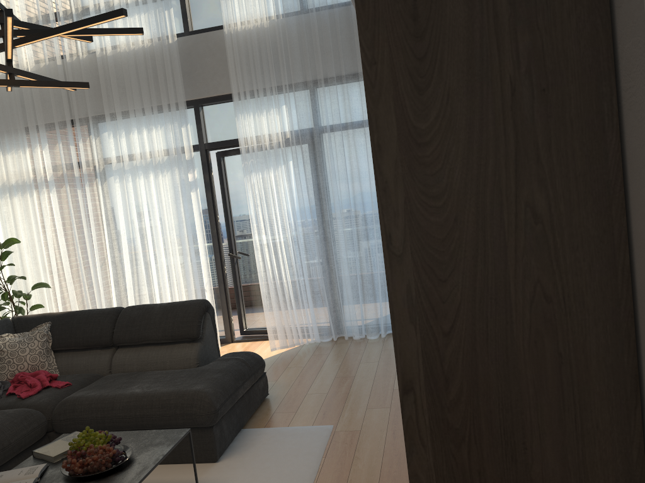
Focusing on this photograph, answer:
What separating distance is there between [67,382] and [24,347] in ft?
1.87

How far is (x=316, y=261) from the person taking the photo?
5.35 metres

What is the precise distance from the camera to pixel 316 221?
523 cm

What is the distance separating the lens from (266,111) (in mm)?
5210

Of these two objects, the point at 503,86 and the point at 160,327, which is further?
the point at 160,327

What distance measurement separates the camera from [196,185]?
5.42 metres

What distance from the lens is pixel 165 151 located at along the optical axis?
18.1ft

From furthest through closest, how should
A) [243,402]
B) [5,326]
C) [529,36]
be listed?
[5,326], [243,402], [529,36]

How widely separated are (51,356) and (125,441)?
1.59m

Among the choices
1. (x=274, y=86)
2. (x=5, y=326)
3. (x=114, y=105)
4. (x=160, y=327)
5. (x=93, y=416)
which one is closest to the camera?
(x=93, y=416)

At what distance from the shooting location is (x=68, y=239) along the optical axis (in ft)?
18.9

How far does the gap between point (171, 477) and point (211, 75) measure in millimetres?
3811

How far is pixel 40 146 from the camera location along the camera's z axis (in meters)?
5.76

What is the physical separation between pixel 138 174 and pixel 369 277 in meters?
2.48

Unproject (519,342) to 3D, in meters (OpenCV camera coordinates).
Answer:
(0.27, 0.14, 0.77)

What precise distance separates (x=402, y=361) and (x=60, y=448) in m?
2.37

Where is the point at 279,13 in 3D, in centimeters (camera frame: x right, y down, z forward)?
(-40, -212, 520)

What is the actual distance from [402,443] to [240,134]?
3.26 m

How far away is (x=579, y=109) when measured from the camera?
2.38 feet

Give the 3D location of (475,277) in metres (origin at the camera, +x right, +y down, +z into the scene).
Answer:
(0.21, 0.05, 0.77)

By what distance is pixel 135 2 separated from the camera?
17.7ft

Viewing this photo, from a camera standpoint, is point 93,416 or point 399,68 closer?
point 399,68

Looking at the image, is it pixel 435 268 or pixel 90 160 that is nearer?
pixel 435 268
